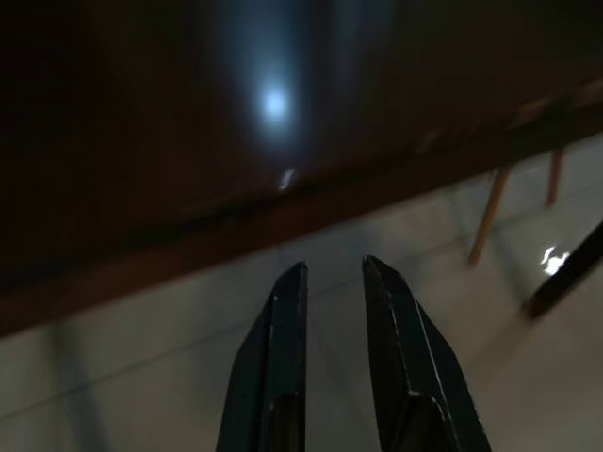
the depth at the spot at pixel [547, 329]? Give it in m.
around 0.903 metres
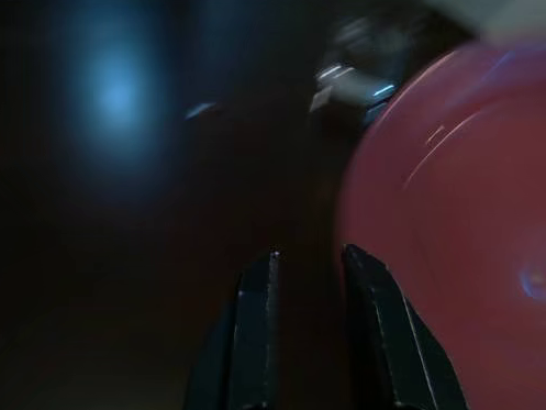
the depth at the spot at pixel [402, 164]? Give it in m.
around 0.225 metres
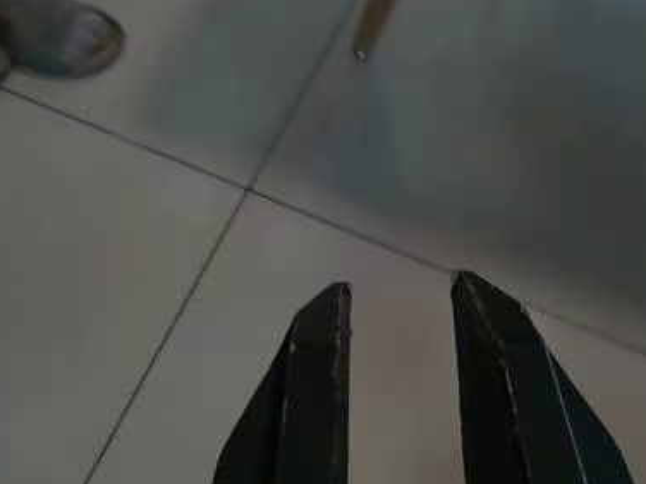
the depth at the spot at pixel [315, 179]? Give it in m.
around 0.825 metres
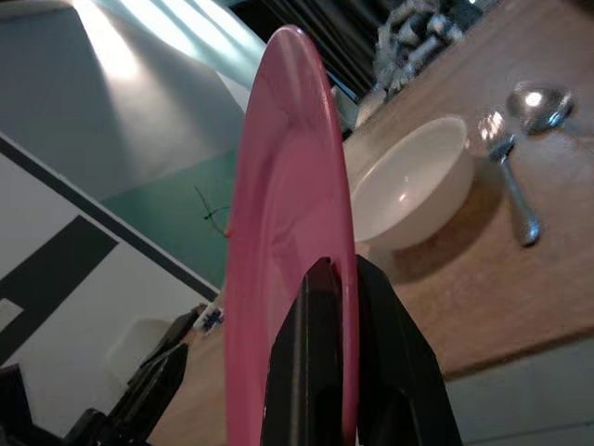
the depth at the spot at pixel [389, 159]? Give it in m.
around 0.433 metres
